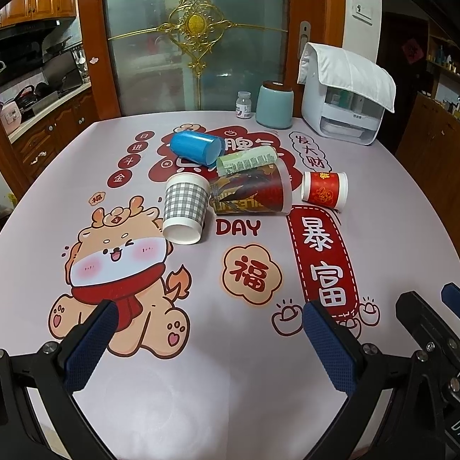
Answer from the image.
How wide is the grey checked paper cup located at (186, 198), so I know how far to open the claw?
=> 5.7 centimetres.
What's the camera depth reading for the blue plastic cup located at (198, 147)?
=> 39.6 centimetres.
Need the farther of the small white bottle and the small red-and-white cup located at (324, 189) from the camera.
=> The small white bottle.
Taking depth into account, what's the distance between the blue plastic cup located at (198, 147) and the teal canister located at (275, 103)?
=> 30.8 centimetres.
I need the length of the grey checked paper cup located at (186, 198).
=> 10.3 centimetres.
